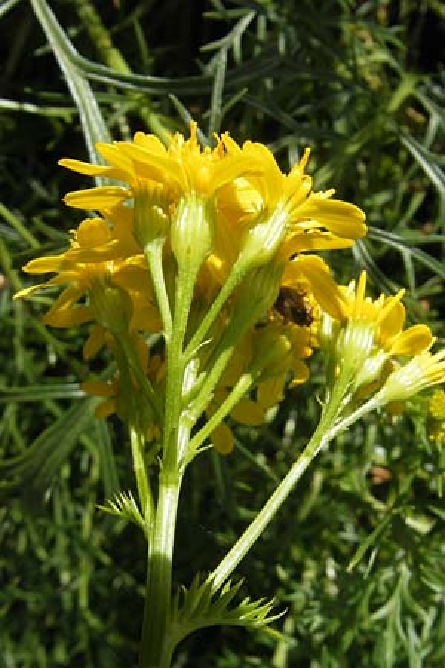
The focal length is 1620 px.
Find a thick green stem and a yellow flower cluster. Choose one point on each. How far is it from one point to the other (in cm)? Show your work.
Thick green stem: pixel (282, 487), depth ≈ 12.8 cm
Yellow flower cluster: pixel (206, 251), depth ≈ 12.9 cm
Offset in the image plane ≈ 2.0 cm
Depth offset = 12.9 − 12.8 = 0.1 cm
Straight-line distance = √(offset in the image plane² + depth offset²) = √(2.0² + 0.1²) = 2.0 cm
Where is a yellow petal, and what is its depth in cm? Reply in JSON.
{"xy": [334, 215], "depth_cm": 13.1}
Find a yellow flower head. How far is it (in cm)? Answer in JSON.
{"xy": [156, 168], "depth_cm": 13.0}
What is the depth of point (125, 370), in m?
0.138
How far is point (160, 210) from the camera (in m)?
0.132
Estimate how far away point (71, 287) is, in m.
0.146
